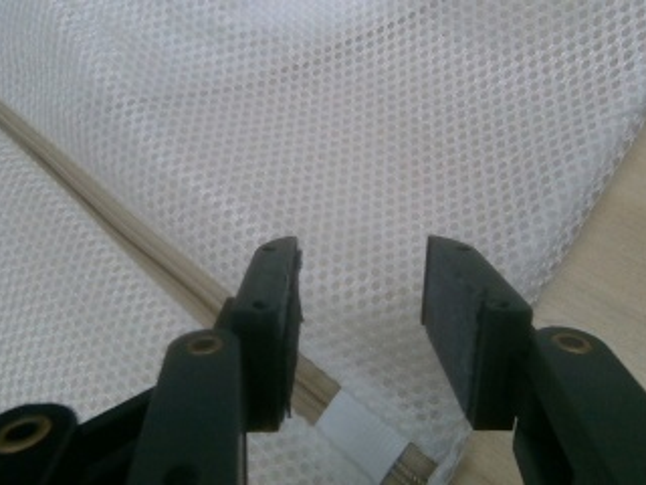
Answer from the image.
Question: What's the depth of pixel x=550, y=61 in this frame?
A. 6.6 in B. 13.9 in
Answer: A.

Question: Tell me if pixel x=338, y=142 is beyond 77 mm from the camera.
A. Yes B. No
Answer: A.

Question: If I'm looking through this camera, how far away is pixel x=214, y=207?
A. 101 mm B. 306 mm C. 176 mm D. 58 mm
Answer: C.

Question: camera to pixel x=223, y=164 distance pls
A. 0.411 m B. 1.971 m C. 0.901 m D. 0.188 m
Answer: D.

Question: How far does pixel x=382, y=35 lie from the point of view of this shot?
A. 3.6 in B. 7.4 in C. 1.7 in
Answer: B.

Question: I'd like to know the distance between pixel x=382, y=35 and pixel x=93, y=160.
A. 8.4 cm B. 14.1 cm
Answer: B.

